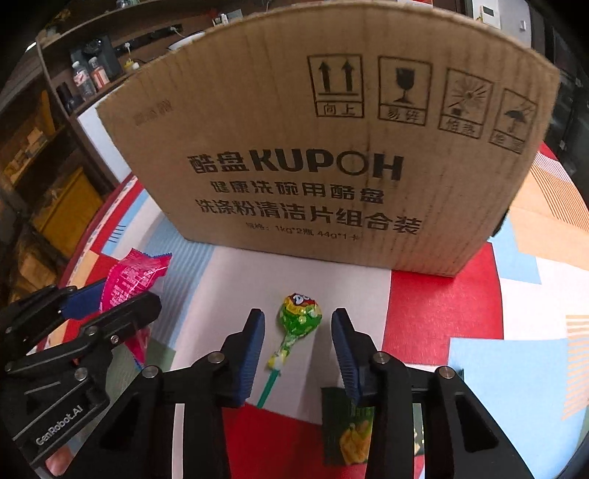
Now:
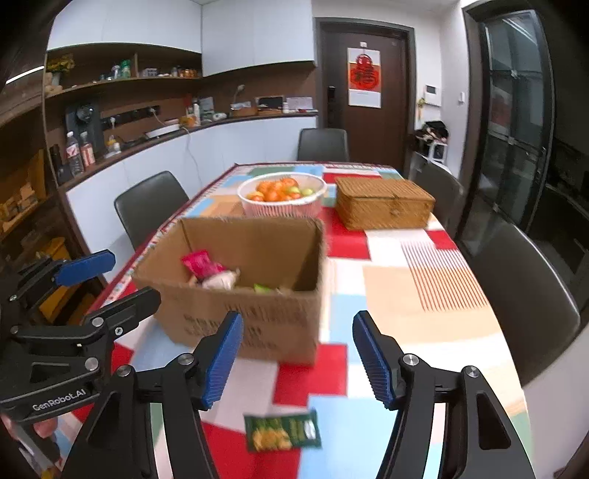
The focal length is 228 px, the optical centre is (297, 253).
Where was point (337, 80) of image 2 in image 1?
out of view
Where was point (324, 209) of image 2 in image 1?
hidden
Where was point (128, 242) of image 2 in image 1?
hidden
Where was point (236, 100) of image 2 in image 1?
[269, 8]
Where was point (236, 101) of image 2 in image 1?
[270, 9]
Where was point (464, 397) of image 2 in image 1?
on the gripper
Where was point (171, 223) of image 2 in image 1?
hidden
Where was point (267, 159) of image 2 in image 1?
hidden
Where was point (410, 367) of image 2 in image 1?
on the gripper
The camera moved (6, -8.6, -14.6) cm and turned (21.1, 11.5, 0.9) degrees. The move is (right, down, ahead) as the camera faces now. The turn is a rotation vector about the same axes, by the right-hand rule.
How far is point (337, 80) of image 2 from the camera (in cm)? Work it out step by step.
Match in image 1: out of view, so can't triangulate
Depth by eye ≈ 175.9 cm
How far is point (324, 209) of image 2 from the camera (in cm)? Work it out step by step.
Match in image 1: hidden, so can't triangulate
Depth by eye ≈ 66.6 cm
